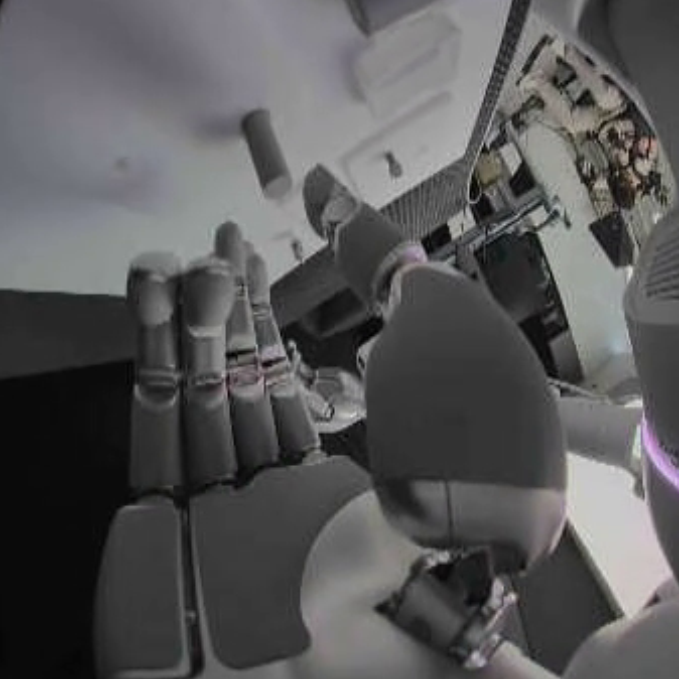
For the surface at column 164, row 234 versus the surface at column 403, row 152, the deeper object is the surface at column 403, row 152.
The depth of the surface at column 162, row 216 is 0.151 m.
The surface at column 458, row 37 lies at roughly 0.108 m from the camera.
The surface at column 567, row 266 sits 2.426 m from the camera.
The range from the camera to the surface at column 160, row 105 is 0.082 m.
The distance between the lens and the surface at column 180, row 200 is 0.148 m.
